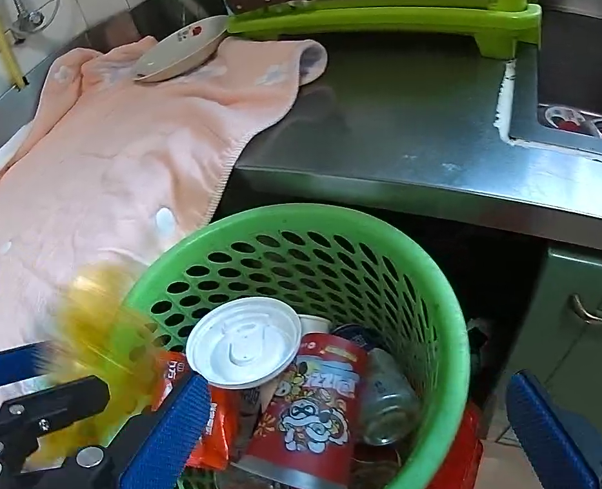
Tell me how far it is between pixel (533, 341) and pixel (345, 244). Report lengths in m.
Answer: They're about 0.219 m apart.
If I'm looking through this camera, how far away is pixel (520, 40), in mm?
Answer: Somewhere near 357 mm.
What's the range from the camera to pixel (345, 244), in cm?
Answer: That's 32.4 cm.
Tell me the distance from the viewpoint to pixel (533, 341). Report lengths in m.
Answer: Pixel (533, 341) sits about 0.342 m away.
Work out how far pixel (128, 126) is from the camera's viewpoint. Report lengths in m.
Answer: Maybe 0.463 m.
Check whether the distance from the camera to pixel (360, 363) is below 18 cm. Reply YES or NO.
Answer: NO.
